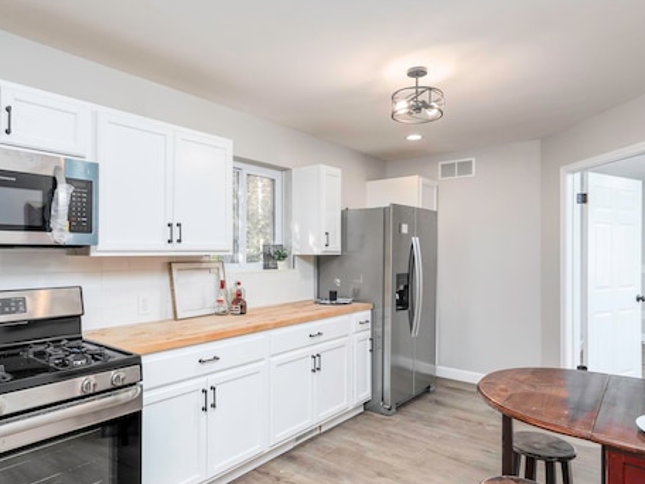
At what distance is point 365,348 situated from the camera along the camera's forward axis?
12.6 ft

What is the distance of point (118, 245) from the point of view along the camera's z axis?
235cm

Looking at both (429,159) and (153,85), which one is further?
(429,159)

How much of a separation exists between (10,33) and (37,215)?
1.01 meters

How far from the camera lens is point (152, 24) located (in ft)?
7.19

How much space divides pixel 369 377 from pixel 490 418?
1.07 meters

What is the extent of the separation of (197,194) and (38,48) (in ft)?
3.64

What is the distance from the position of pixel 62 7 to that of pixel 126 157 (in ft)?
2.40

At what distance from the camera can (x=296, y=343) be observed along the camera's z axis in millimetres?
3101

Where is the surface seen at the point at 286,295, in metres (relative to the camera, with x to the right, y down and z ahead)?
(-0.32, 0.47, 3.93)

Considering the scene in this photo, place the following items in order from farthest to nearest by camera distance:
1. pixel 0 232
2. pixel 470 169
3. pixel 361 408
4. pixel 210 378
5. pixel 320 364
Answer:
pixel 470 169 → pixel 361 408 → pixel 320 364 → pixel 210 378 → pixel 0 232

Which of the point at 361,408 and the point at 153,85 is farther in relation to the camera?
the point at 361,408

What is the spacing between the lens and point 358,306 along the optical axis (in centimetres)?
379

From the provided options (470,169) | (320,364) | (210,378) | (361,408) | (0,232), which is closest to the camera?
(0,232)

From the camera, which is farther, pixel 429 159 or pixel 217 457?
pixel 429 159

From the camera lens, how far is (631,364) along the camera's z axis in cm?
432

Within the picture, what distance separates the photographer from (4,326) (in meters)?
2.09

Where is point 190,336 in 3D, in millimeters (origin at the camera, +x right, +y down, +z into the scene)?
(-710, 505, 2367)

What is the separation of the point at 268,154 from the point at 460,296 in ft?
8.74

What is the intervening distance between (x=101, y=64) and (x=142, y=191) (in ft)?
2.71

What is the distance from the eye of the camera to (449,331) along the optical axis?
500 centimetres

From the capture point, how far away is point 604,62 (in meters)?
2.64

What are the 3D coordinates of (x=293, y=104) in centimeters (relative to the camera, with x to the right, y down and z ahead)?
(-22, -103, 333)
